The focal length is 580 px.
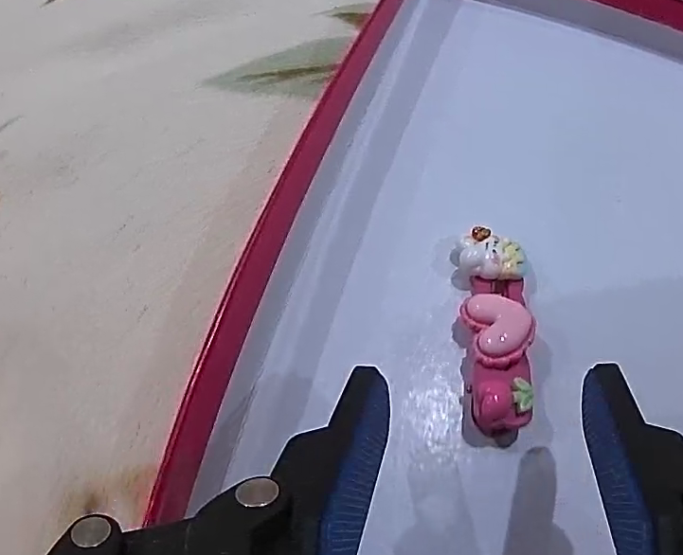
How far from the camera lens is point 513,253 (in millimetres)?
174

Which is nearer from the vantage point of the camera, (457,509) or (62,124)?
(457,509)

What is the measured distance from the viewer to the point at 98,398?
18.2 cm

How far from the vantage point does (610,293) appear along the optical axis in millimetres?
176

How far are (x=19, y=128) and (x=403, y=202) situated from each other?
7.42 inches

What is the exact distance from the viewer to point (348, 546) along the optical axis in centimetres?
8.8

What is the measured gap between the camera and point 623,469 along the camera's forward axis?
0.084 metres

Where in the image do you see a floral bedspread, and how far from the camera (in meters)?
[97, 152], 0.231 meters

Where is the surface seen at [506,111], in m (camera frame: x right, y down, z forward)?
(0.061, -0.063, 0.212)

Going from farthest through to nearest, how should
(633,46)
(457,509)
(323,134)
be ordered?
(633,46) → (323,134) → (457,509)

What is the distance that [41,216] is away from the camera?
21.9 centimetres

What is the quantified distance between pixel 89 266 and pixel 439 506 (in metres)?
0.146

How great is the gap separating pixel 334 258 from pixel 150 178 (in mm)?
88

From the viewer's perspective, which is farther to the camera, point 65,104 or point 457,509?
point 65,104

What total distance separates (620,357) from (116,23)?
0.279 metres

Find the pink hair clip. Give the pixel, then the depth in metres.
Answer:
[496,343], 0.155 metres

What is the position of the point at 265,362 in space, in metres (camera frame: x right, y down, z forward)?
(-0.022, 0.024, 0.167)

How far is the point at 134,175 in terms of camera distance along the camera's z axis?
0.222 meters

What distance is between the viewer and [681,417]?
155 mm
